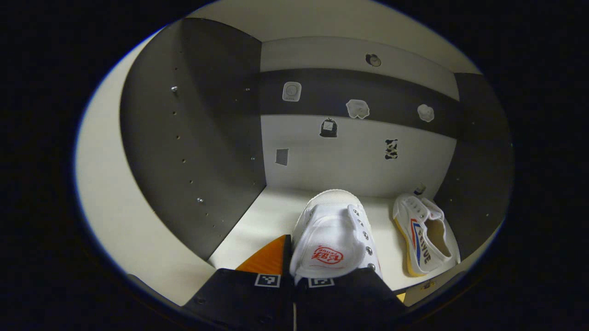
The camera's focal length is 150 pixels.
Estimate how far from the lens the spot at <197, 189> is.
About 6.2 in.
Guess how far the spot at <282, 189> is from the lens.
About 14.8 in.
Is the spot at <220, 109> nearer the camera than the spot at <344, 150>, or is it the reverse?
The spot at <220, 109>.
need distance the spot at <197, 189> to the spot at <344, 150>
About 10.7 in.
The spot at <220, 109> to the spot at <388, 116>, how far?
About 11.6 in.
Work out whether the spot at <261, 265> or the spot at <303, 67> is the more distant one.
The spot at <303, 67>.
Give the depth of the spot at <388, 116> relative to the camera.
About 9.1 in.
